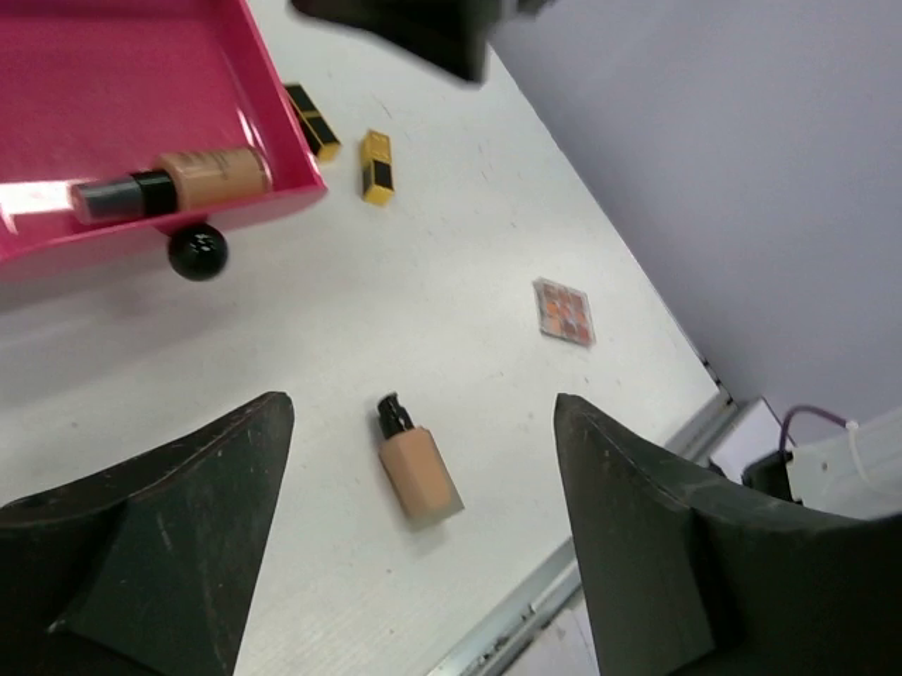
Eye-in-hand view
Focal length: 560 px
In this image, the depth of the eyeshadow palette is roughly 61.3cm.
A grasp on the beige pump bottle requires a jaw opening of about 4.2cm.
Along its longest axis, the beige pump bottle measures 9.9cm.
